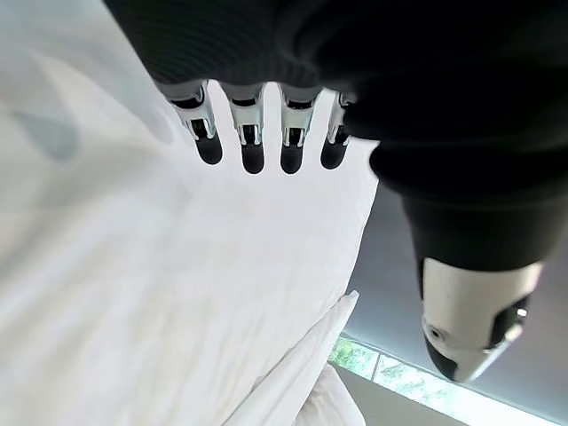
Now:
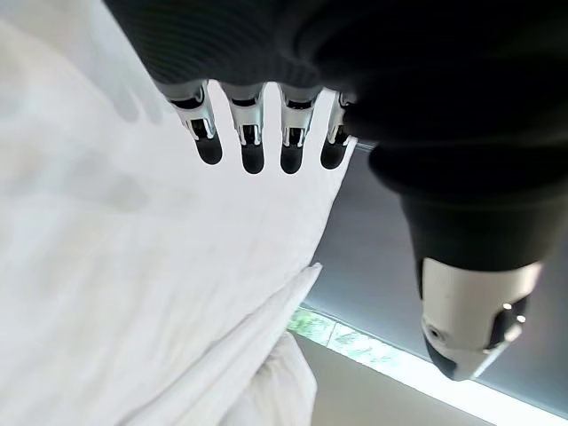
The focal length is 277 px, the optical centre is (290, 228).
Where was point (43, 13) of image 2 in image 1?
[140, 133]
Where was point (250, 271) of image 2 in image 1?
[290, 305]
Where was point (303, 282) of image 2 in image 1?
[341, 312]
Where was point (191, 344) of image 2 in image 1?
[240, 381]
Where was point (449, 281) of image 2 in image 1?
on the gripper
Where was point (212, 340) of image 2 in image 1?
[259, 376]
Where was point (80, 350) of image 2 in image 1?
[155, 388]
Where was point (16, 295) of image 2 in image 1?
[114, 344]
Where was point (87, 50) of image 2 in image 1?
[168, 152]
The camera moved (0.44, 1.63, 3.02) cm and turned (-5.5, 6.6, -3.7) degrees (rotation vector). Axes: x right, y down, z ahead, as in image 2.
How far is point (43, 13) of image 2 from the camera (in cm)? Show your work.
Same point in image 1: (140, 133)
Lens distortion: small
Corrected for the turn = (140, 133) rotated by (5.5, -6.6, 3.7) degrees = (96, 82)
Disparity in y = 82 - 13 = 69 px
Pixels from centre = 82 - 228 = -146 px
Depth = (focal length * move down - pixels from centre * move ahead) / disparity = (277 * 1.63 - (-146) * 3.02) / 69 = (451.51 - (-440.92)) / 69 = 892.43 / 69 = 12.9 cm
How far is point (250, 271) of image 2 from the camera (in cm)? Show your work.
Same point in image 1: (290, 305)
Lens distortion: small
Corrected for the turn = (290, 305) rotated by (5.5, -6.6, 3.7) degrees = (254, 276)
Disparity in y = 276 - 271 = 5 px, too small to triangulate
Estimated depth: about 51.7 cm
